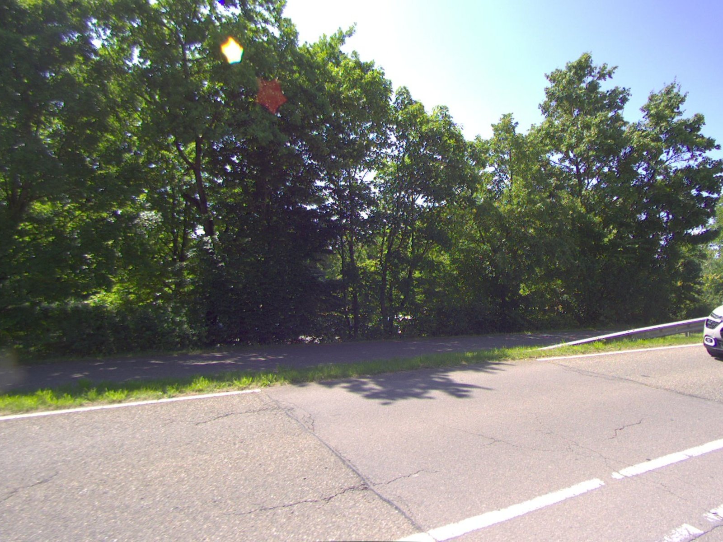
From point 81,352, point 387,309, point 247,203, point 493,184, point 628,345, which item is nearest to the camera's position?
point 628,345

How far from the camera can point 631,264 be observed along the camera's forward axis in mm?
19227

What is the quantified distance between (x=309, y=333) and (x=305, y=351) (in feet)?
13.3

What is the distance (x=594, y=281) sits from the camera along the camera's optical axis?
60.5 feet

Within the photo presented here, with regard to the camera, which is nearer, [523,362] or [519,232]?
[523,362]

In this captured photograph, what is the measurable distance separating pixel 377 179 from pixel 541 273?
7.73 meters

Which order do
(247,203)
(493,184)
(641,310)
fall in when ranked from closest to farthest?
(247,203) < (493,184) < (641,310)

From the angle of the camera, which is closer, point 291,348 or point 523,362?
point 523,362

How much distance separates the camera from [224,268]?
40.4 feet

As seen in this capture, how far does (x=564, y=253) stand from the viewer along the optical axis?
17489 millimetres

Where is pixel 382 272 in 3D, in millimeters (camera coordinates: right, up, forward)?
(691, -52, 14638)

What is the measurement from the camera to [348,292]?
583 inches

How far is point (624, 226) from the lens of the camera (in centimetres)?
1819

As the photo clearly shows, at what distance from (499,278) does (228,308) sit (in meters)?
9.87

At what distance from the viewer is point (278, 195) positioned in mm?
12644

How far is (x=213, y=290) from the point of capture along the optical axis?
1170 centimetres

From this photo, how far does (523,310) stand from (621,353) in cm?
1031

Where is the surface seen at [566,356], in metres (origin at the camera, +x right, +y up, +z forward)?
(3.66, -1.47, 7.88)

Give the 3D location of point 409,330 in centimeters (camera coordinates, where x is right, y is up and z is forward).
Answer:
(159, -188, 1464)

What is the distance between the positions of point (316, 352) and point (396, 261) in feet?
16.4

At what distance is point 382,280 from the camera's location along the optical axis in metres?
14.0

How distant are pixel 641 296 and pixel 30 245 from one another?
2477cm

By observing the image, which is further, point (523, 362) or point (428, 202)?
point (428, 202)
